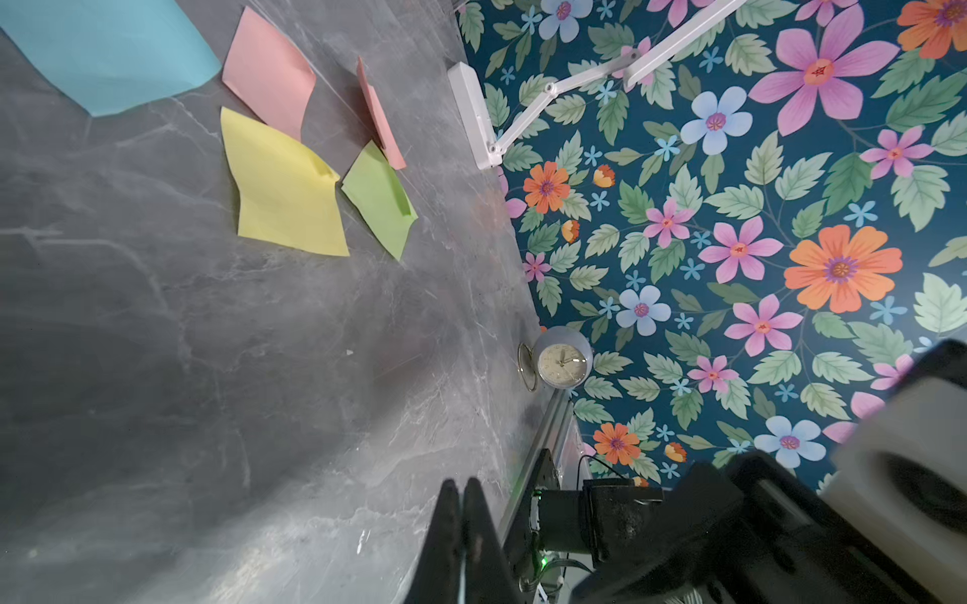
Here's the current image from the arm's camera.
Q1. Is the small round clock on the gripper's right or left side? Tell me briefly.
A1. Hmm, right.

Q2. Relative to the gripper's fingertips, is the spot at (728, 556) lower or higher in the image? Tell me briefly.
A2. The spot at (728, 556) is lower in the image.

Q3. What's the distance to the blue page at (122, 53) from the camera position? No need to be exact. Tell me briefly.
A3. About 156 millimetres from the camera.

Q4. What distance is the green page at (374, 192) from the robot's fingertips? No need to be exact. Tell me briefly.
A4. Around 256 millimetres to the green page at (374, 192).

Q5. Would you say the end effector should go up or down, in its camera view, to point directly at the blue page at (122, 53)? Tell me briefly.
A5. Up.

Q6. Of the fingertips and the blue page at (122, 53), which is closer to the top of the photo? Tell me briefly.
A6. The blue page at (122, 53) is closer to the top edge than the fingertips.

